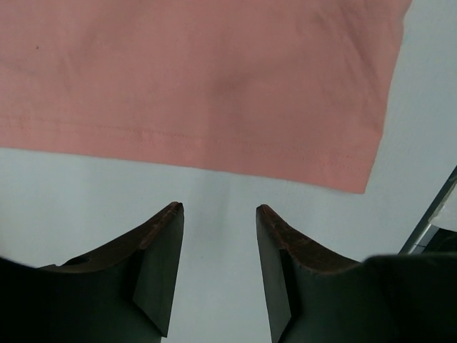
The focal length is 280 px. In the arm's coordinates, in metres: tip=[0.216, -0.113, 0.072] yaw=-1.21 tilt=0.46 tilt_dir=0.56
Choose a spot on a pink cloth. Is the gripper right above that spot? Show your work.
Pink cloth: pixel (270, 88)
Going straight down, the gripper lands at: (230, 161)
Error right in the image ≈ 0.026 m
Error up in the image ≈ 0.051 m
Image right, in the arm's axes = (cos(yaw), sin(yaw)) = (cos(-1.21), sin(-1.21)) = (0.353, -0.936)
Image up, in the arm's axes = (-sin(yaw), cos(yaw)) = (0.936, 0.353)
Move = error right × image right + error up × image up = 0.026 × (0.353, -0.936) + 0.051 × (0.936, 0.353) = (0.057, -0.006) m
Goal = tip + move = (0.216, -0.113) + (0.057, -0.006) = (0.273, -0.119) m
Distance to move = √(0.057² + (-0.006)²) = 0.057 m
Lined up (within 0.02 m)? 0.057 ≥ 0.02, so no
